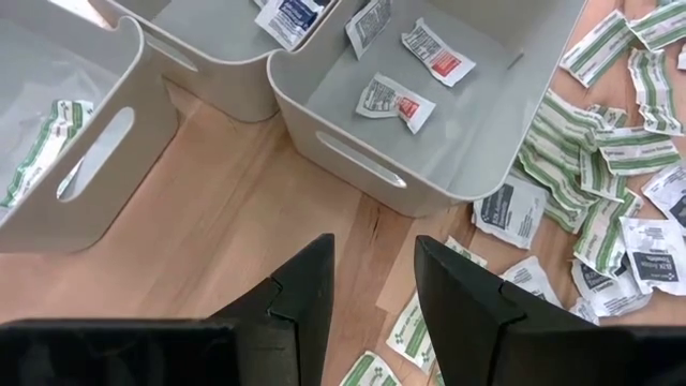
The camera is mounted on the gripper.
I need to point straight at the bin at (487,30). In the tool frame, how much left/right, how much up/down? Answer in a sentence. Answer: Shift 0.108 m right and 0.087 m up.
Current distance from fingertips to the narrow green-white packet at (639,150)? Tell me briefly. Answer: Looks like 0.293 m.
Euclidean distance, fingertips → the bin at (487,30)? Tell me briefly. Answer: Estimated at 0.263 m.
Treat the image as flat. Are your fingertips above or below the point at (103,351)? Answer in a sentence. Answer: The fingertips appear above the point at (103,351) in the image.
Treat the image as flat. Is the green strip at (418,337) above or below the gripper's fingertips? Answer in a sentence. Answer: The green strip at (418,337) appears below the gripper's fingertips in the image.
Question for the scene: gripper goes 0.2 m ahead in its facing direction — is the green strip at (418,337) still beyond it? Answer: no
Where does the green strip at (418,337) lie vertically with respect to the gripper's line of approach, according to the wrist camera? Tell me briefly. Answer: 0.107 m down in the tool frame.
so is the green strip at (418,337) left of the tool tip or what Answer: no
